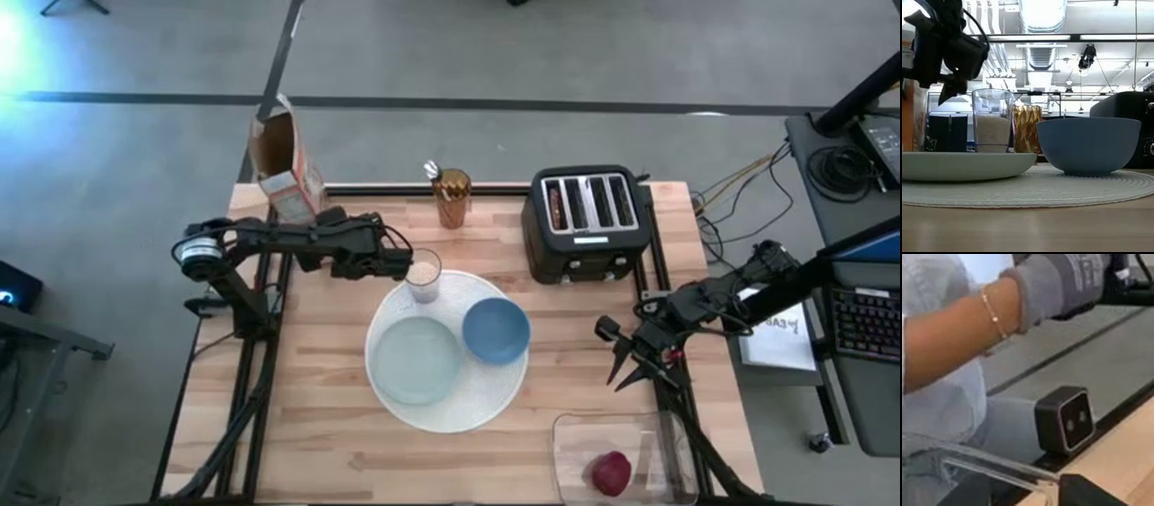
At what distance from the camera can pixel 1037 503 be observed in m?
0.44

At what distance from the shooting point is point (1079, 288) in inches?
19.66

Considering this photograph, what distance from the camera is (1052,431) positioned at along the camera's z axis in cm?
49.6

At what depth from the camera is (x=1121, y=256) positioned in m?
0.52

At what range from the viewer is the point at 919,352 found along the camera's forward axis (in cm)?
49.3

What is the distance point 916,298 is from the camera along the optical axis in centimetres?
60.7

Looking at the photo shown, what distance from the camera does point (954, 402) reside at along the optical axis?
0.65m

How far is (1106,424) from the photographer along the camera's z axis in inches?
21.71

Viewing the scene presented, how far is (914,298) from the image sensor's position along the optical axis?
23.81 inches

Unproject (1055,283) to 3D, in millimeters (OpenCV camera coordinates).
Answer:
(23, -85, 495)
